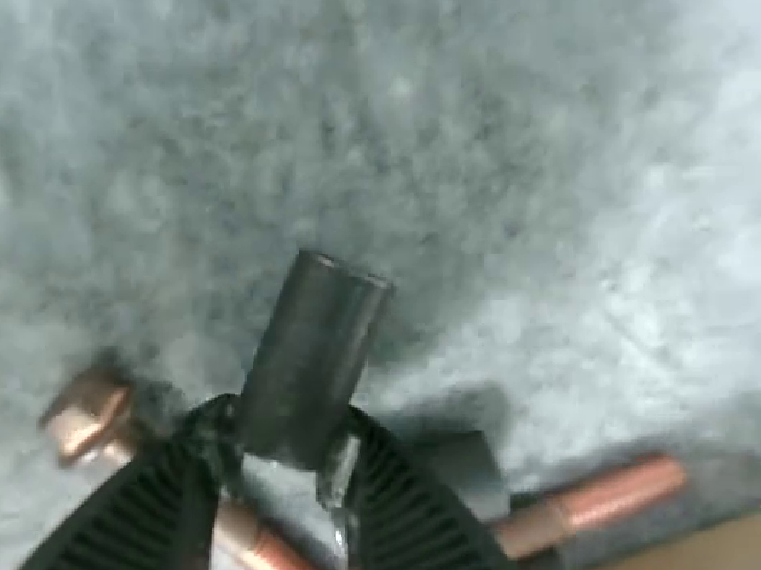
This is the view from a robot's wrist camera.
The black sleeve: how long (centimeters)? ~3.6 centimetres
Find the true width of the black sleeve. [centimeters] ~1.8 centimetres
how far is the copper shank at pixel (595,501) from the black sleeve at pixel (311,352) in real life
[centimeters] ~7.5 centimetres
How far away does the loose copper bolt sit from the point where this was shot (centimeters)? ~11.3 centimetres
